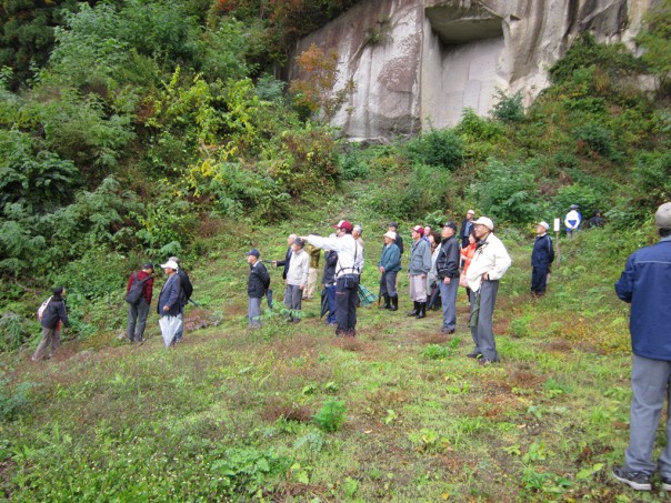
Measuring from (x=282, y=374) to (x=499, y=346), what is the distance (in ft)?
11.3

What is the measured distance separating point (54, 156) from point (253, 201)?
653cm

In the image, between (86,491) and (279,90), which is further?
(279,90)

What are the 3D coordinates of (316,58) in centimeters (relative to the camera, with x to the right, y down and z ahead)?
(-95, -948, 2486)

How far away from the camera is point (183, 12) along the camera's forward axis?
1001 inches

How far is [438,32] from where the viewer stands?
89.9 ft

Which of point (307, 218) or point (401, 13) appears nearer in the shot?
point (307, 218)

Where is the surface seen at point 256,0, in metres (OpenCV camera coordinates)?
(-4.53, -14.32, 28.91)

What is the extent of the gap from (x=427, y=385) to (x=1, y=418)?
15.9 feet

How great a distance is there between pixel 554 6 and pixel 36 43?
2576 cm

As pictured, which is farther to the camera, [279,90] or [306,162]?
[279,90]

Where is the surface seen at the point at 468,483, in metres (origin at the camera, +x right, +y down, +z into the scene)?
(1.09, 1.91, 4.17)

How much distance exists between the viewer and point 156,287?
14.9 m

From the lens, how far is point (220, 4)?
2768 centimetres

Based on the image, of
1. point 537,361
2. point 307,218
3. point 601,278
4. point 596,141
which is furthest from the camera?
point 596,141

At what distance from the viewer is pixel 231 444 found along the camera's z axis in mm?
4790

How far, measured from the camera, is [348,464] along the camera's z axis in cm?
452

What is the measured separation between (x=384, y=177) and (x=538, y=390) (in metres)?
16.8

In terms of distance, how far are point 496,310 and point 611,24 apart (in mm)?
20843

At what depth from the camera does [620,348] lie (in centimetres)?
748

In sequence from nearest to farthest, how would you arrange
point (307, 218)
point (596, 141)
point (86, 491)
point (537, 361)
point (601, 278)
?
point (86, 491) < point (537, 361) < point (601, 278) < point (307, 218) < point (596, 141)

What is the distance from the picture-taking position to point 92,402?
5839mm

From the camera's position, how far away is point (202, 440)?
4802 mm
